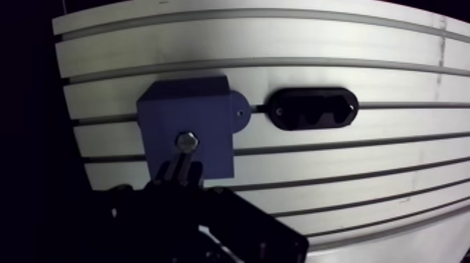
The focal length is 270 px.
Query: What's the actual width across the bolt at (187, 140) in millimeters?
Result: 17 millimetres
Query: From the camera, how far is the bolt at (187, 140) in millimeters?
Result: 214 millimetres
